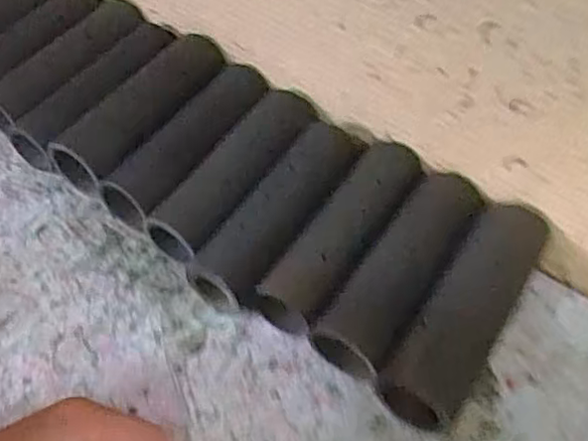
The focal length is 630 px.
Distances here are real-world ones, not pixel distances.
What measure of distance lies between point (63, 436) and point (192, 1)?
16.90 inches

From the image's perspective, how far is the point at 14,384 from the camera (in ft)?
1.47

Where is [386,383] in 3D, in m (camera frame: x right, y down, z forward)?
(0.061, 0.107, 0.418)

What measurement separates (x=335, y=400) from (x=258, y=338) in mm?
73

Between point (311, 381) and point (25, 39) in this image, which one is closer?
point (311, 381)

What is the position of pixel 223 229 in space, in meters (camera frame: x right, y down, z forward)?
(-0.054, 0.007, 0.487)

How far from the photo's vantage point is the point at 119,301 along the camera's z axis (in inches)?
19.46

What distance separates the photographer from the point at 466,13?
42.4 cm

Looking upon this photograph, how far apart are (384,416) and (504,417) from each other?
0.279 feet

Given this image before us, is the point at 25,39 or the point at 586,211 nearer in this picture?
the point at 586,211

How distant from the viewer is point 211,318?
19.16 inches

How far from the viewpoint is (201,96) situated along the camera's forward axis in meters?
0.59

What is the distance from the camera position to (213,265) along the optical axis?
467 millimetres

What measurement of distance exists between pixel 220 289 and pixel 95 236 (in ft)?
0.46

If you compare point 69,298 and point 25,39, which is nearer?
point 69,298

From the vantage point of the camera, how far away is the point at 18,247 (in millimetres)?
519

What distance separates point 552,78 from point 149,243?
32.7cm

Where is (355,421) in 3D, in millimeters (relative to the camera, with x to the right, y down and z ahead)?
(42, 139, 439)

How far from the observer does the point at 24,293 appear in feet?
1.63

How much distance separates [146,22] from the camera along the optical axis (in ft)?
2.09

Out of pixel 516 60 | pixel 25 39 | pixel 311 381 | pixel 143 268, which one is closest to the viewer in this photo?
pixel 516 60

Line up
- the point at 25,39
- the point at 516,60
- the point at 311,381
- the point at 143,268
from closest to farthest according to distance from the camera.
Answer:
1. the point at 516,60
2. the point at 311,381
3. the point at 143,268
4. the point at 25,39

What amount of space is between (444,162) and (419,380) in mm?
188
